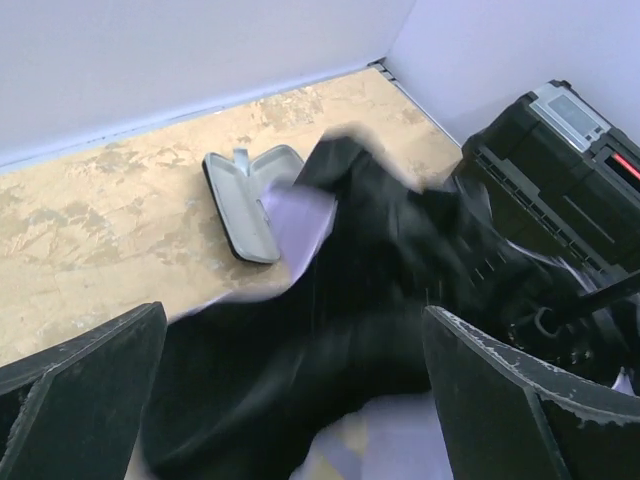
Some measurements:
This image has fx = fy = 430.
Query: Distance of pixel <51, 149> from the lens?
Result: 570 mm.
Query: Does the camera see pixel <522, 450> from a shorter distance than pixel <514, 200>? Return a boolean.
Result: True
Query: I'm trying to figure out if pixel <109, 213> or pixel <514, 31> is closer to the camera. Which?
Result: Pixel <109, 213>.
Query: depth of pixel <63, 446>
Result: 86 mm.
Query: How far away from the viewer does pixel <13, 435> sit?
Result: 71 mm.
